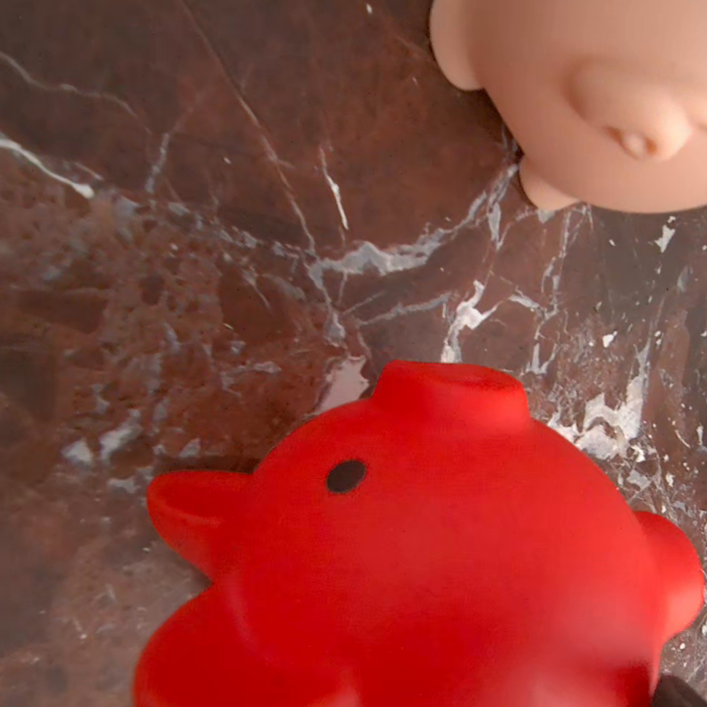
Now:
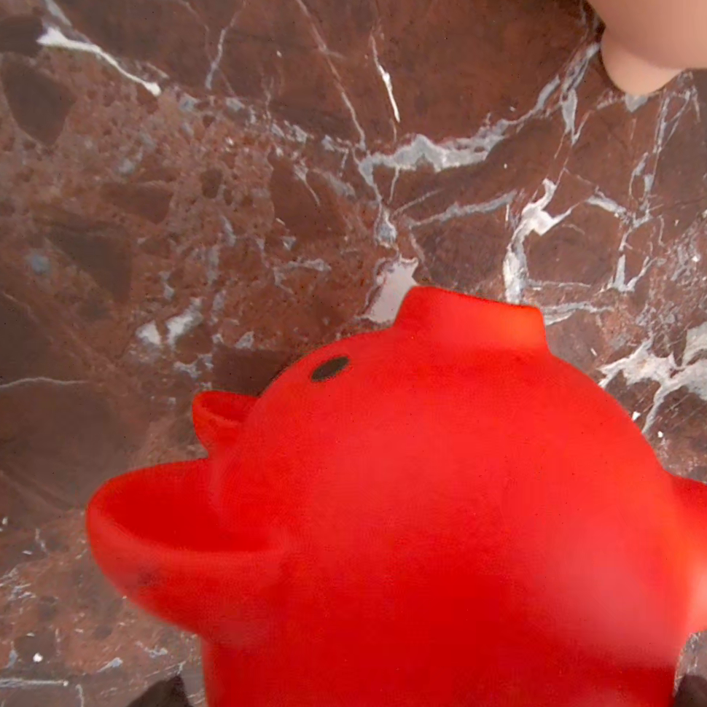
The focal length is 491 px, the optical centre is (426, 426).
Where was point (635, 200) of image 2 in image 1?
[546, 297]
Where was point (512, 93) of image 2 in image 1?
[447, 205]
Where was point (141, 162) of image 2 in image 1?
[69, 269]
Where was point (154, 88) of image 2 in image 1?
[86, 190]
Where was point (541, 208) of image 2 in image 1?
[472, 306]
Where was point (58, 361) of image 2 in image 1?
out of view
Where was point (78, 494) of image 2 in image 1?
out of view
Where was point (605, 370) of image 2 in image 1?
hidden
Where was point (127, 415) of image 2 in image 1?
[50, 544]
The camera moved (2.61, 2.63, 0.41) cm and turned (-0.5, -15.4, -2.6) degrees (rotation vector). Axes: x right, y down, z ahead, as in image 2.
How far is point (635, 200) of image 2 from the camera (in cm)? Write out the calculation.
Match in image 1: (546, 297)
Lens distortion: small, but non-square pixels can throw off triangulation
Depth by eye ≈ 16.4 cm
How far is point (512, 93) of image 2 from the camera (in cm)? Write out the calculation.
Match in image 1: (447, 205)
Lens distortion: small, but non-square pixels can throw off triangulation
Depth by eye ≈ 14.7 cm
